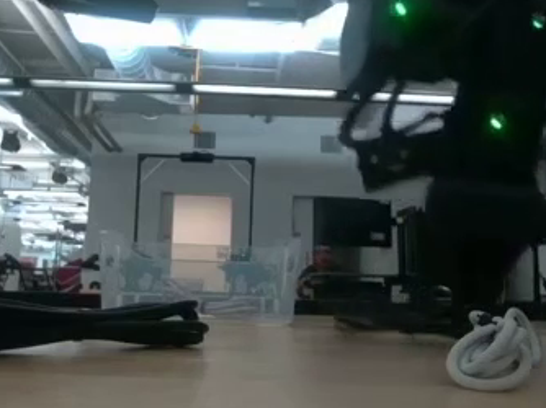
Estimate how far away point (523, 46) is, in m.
0.311
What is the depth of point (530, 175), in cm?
32.7
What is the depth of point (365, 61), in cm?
31.2
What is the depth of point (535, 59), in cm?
31.2
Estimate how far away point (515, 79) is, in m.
0.314
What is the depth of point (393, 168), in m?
0.332
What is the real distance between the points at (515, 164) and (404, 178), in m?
0.065
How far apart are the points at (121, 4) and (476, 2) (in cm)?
24.0
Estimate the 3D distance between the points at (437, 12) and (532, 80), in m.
0.071
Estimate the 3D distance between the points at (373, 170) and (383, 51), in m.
0.072
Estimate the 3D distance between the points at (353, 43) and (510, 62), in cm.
9.2
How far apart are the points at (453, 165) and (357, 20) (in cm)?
10.6
